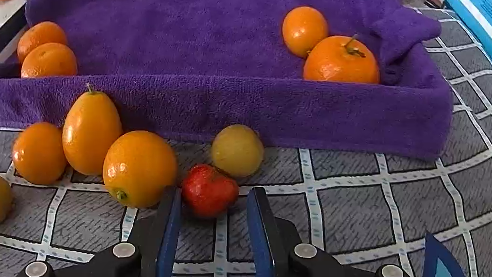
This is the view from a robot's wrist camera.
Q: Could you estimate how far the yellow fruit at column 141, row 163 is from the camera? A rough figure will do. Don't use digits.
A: Five inches
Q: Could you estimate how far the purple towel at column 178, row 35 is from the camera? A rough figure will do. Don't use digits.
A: Eight inches
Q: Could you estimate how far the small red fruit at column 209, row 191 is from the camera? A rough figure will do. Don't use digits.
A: Four inches
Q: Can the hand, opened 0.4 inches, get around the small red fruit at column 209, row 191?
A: No
